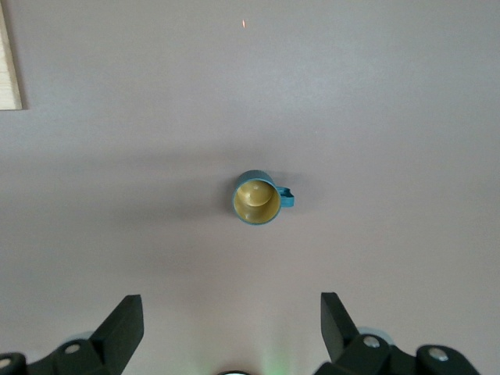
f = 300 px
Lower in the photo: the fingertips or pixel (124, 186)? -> The fingertips
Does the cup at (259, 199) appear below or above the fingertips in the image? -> Above
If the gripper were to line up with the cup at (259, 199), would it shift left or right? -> Right
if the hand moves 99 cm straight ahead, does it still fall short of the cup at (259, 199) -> Nope
